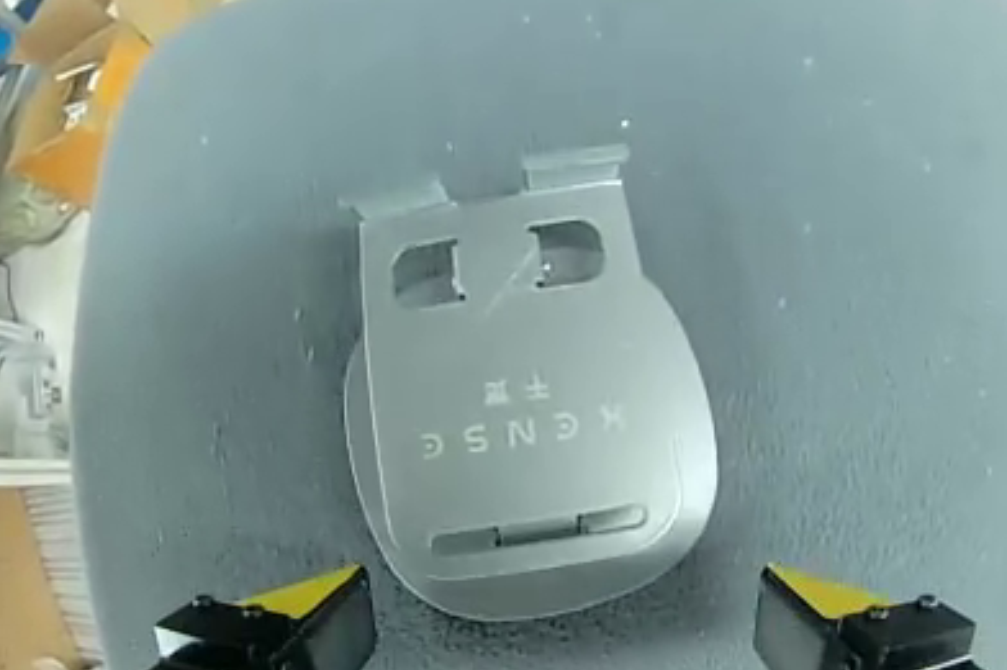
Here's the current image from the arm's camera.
1. What's the actual width across the stand at pixel (527, 437), in inches? Format: JSON
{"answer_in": 3.5}
2. Camera distance of the stand at pixel (527, 437), in inches? Format: JSON
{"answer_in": 4.1}
